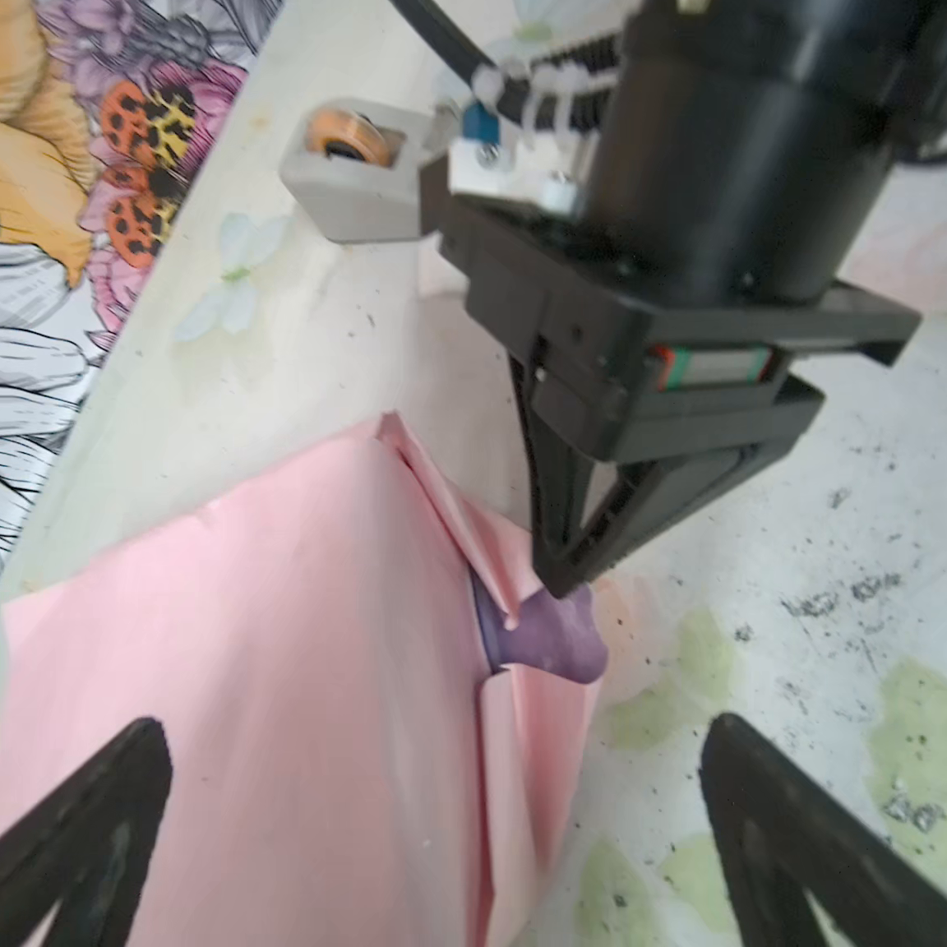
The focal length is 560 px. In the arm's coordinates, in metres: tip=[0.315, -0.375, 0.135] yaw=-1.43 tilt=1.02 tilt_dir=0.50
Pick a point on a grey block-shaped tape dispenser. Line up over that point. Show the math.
Grey block-shaped tape dispenser: at (352, 171)
Spot straight below the gripper: (609, 740)
Offset right in the picture ≈ -0.087 m
Offset up in the picture ≈ 0.255 m
Picture right, in the arm's axes = (cos(yaw), sin(yaw)) = (cos(-1.43), sin(-1.43)) = (0.140, -0.990)
Picture up, in the arm's axes = (-sin(yaw), cos(yaw)) = (0.990, 0.140)
Move = offset right × picture right + offset up × picture up = -0.087 × (0.140, -0.990) + 0.255 × (0.990, 0.140) = (0.240, 0.122) m
Target = tip + move = (0.315, -0.375) + (0.240, 0.122) = (0.555, -0.253) m
Distance to move = √(0.240² + 0.122²) = 0.269 m
Already lined up (within 0.02 m)? 0.269 ≥ 0.02, so no
